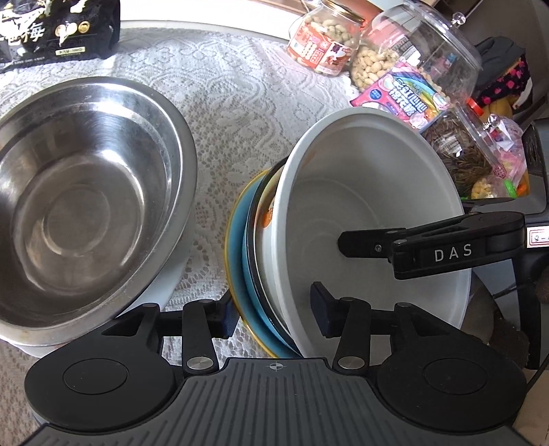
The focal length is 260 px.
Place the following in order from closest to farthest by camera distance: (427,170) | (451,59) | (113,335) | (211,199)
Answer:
(113,335) → (427,170) → (211,199) → (451,59)

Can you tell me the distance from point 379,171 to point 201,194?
0.145 meters

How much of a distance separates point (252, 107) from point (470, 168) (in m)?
0.347

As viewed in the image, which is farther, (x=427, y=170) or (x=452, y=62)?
(x=452, y=62)

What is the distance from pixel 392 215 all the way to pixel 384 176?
31 mm

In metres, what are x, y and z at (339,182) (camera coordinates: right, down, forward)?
(0.040, -0.027, 0.153)

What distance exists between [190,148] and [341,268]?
118 mm

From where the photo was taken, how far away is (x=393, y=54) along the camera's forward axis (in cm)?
37.2

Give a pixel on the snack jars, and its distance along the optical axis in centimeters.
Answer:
(326, 45), 36.7 centimeters

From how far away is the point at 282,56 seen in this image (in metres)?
0.408

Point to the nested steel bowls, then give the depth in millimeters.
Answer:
(85, 191), 148 millimeters

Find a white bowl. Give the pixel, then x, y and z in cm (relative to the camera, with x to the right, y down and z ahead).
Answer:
(371,191), at (6.2, -2.2, 15.8)

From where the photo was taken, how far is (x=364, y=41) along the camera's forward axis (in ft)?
1.285

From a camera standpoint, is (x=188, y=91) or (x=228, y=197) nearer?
(x=228, y=197)

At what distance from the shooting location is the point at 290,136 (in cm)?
29.6

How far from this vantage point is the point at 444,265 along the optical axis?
4.05 inches

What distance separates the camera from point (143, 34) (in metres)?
0.292

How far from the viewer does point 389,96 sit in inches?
14.44

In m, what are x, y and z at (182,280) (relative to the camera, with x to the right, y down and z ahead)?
(-0.069, 0.040, 0.179)

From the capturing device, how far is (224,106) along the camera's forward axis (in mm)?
280
